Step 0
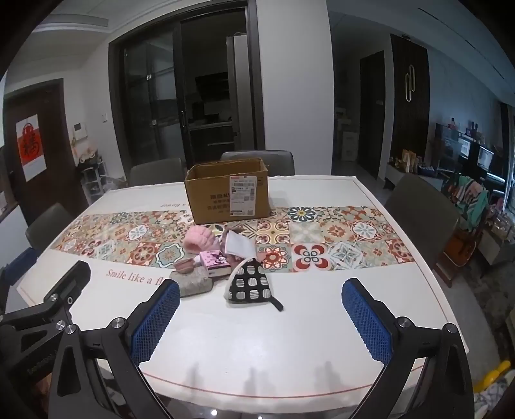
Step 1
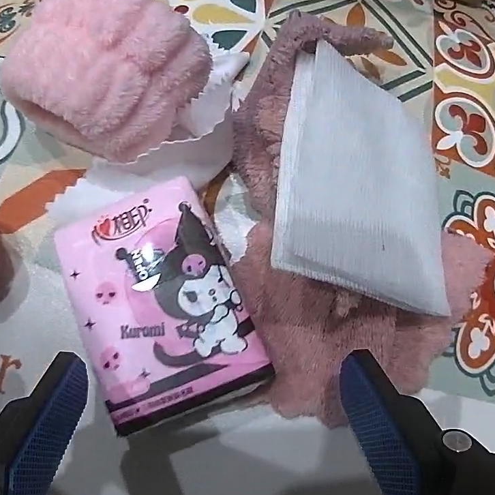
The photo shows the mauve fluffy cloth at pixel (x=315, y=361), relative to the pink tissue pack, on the right.
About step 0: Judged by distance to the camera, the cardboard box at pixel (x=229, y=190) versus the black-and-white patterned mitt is farther.
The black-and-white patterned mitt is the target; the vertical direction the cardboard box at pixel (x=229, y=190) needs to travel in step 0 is down.
